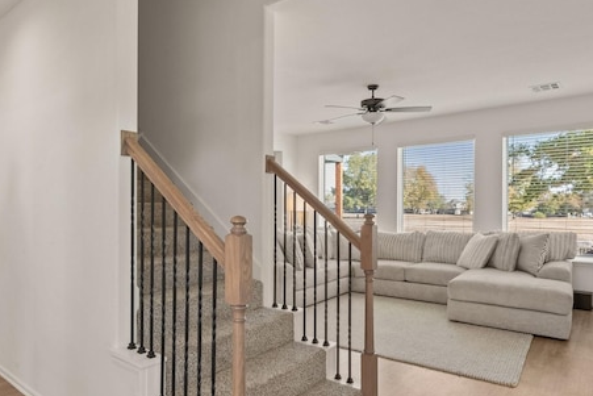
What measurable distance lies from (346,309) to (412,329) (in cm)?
91

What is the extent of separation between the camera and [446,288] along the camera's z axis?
18.6 feet

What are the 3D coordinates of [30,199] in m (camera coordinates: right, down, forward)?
(-1.69, 0.01, 2.63)

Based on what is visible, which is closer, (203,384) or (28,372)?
(203,384)

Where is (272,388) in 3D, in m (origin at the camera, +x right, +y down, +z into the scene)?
(-0.12, 0.96, 2.15)

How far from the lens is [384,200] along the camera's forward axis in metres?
7.51

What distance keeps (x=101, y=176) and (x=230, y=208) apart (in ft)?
3.51

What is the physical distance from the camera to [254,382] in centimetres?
208

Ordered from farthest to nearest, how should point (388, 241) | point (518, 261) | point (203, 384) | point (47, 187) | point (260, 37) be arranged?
point (388, 241) > point (518, 261) > point (260, 37) > point (47, 187) > point (203, 384)

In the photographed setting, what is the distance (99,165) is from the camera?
214 cm

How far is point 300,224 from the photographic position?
25.9ft

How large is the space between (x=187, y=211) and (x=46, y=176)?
128 centimetres

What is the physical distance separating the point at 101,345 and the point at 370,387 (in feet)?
4.87

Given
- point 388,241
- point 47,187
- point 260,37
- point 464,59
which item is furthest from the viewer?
point 388,241

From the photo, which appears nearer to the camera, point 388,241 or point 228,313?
point 228,313

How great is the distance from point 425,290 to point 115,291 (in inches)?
182

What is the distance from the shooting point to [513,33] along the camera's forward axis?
3.79 meters

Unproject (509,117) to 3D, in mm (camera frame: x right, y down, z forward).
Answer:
(2879, -1077, 6325)

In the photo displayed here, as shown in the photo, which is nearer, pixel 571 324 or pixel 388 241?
pixel 571 324

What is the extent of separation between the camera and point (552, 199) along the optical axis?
19.8 ft

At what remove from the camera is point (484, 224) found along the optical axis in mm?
6505

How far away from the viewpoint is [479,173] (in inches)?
259

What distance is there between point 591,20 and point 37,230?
4218 millimetres
